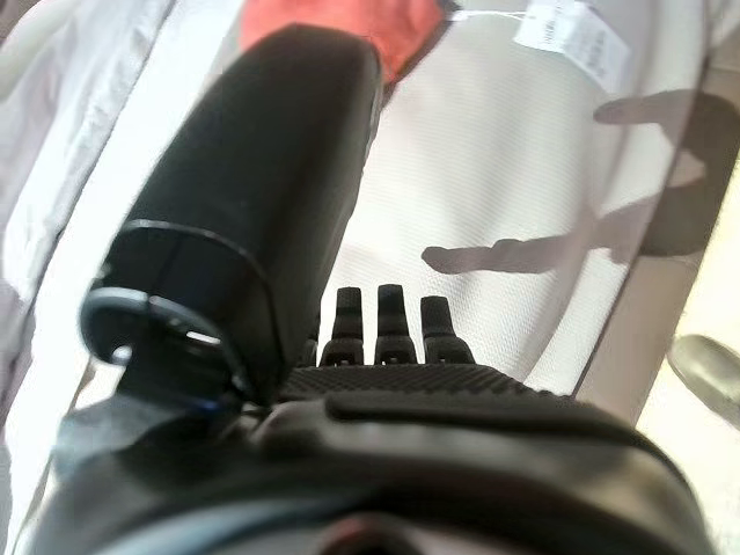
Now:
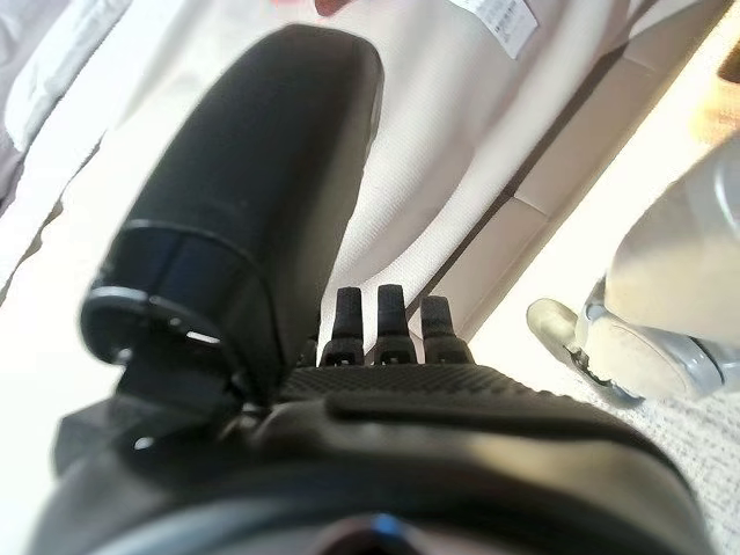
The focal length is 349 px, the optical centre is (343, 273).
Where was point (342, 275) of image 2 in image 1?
hidden
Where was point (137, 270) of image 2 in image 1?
on the gripper
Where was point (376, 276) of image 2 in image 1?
hidden
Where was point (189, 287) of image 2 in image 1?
on the gripper
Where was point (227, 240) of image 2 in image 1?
on the gripper
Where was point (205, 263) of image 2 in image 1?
on the gripper
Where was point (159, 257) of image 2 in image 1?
on the gripper
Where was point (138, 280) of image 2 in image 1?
on the gripper
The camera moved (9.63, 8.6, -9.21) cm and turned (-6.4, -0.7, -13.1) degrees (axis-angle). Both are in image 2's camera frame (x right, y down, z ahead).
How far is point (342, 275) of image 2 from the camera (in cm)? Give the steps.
Match in image 1: hidden, so can't triangulate
Estimated depth ≈ 42.2 cm
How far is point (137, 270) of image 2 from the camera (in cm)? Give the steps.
Match in image 1: it moves with the camera, so can't triangulate
Estimated depth ≈ 4.8 cm
